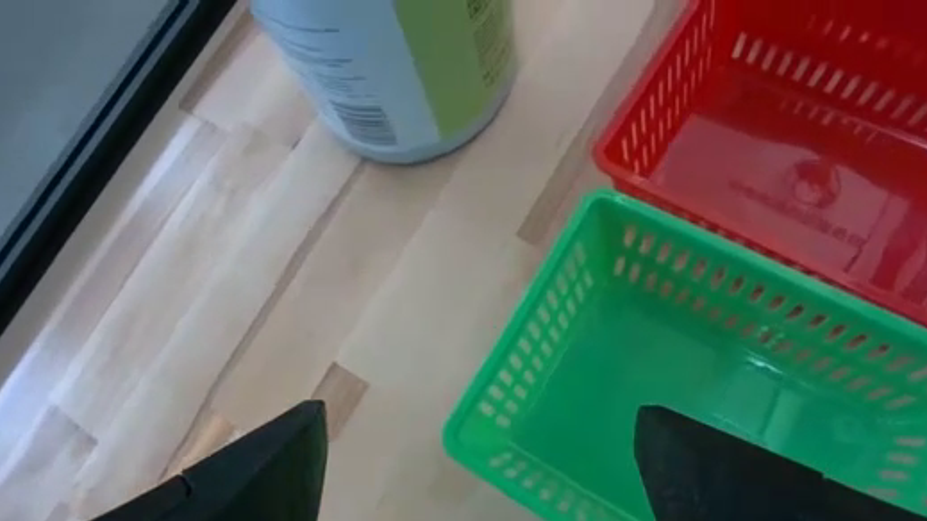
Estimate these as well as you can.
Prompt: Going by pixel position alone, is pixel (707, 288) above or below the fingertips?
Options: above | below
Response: above

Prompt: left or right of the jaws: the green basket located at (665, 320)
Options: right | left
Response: right

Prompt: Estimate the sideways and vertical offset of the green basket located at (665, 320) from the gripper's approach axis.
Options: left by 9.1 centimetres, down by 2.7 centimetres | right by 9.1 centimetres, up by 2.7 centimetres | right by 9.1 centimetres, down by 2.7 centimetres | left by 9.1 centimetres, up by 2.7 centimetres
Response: right by 9.1 centimetres, down by 2.7 centimetres

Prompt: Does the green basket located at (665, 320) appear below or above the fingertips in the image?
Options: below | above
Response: above

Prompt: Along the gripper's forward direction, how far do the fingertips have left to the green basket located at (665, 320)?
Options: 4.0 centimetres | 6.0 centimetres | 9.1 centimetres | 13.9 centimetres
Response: 13.9 centimetres

